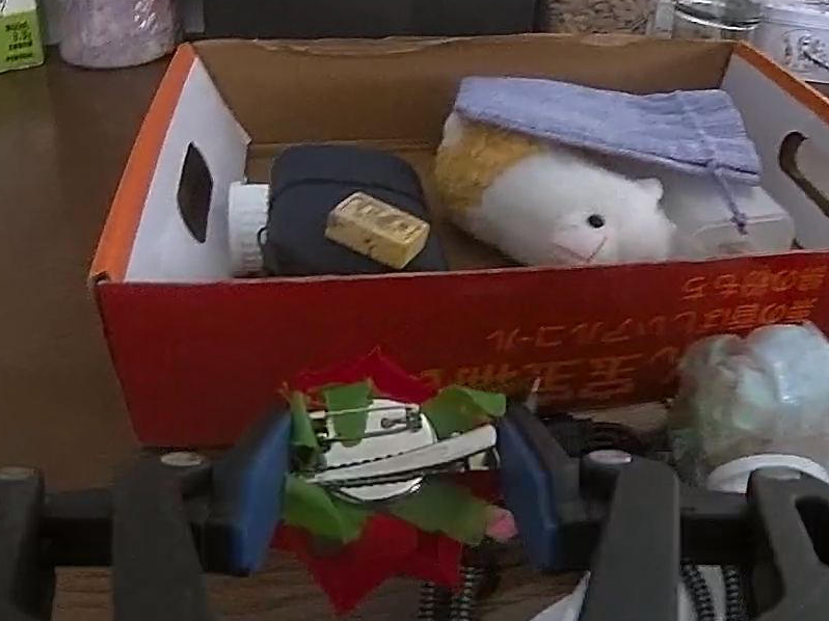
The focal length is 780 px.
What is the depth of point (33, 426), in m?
0.260
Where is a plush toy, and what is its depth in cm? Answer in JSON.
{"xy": [530, 198], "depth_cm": 31.6}
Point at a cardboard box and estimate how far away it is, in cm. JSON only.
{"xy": [207, 348], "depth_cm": 22.7}
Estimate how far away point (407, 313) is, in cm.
22.7
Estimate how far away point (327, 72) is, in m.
0.421
